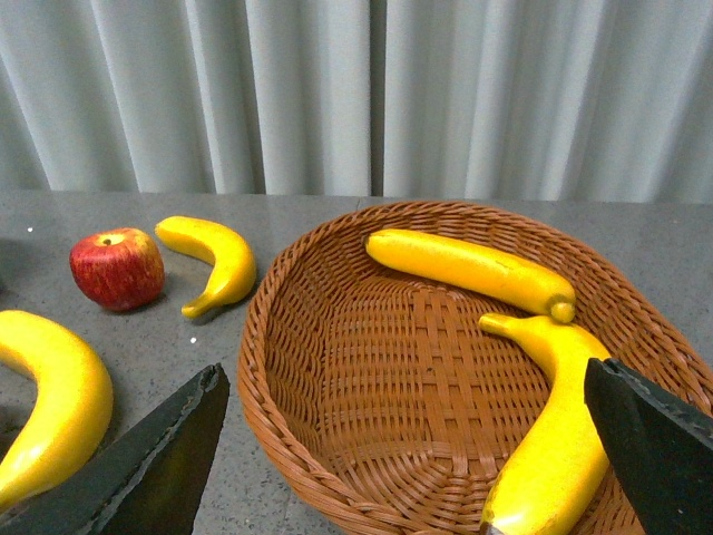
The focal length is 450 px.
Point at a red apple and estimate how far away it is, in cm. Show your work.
Location: (117, 264)
Edge pixels: (105, 231), (131, 308)
Apparent span = √((131 − 105)² + (308 − 231)²) = 81 px
Real span ≈ 6.8 cm
Distance from the camera = focal length × real span ÷ apparent span = 450 × 6.8 ÷ 81 = 37.8 cm
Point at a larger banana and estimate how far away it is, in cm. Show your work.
Location: (491, 272)
Edge pixels: (369, 235), (574, 300)
Apparent span = √((574 − 369)² + (300 − 235)²) = 215 px
Real span ≈ 17.5 cm
Distance from the camera = focal length × real span ÷ apparent span = 450 × 17.5 ÷ 215 = 36.6 cm
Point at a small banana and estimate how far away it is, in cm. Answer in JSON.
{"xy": [62, 431], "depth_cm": 23.9}
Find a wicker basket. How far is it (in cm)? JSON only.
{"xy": [390, 409], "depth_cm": 28.2}
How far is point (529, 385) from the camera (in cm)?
30.0
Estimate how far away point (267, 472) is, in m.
0.26
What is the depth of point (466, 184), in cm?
64.5
